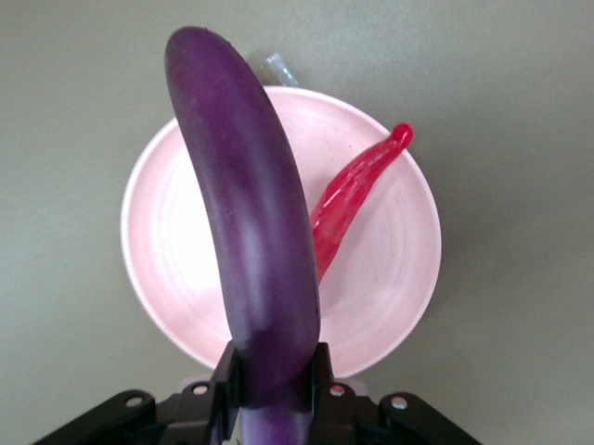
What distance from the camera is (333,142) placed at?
21.1 cm

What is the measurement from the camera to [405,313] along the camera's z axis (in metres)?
0.23

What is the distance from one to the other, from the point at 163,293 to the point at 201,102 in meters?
0.16

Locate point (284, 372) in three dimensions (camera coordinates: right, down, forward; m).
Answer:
(-0.006, 0.052, 0.129)

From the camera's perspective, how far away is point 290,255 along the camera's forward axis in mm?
123

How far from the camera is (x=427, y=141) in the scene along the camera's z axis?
0.22 m

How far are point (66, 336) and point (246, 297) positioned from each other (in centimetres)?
24.9

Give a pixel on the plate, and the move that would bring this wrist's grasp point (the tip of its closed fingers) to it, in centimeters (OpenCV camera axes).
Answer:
[167, 241], offset (-7.7, -5.2, 7.1)

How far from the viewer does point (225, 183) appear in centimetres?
11.7

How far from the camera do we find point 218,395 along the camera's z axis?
11.7 cm

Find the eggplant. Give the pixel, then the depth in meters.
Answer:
(251, 232), 0.119 meters

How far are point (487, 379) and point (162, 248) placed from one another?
252mm

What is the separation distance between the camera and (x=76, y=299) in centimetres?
27.8

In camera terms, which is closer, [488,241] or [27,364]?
[488,241]

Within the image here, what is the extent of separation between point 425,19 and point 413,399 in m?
0.19

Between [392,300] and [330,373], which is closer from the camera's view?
[330,373]

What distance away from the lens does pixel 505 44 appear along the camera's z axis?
197 mm

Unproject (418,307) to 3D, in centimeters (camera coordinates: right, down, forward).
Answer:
(7.5, 5.1, 22.8)

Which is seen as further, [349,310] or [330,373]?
[349,310]
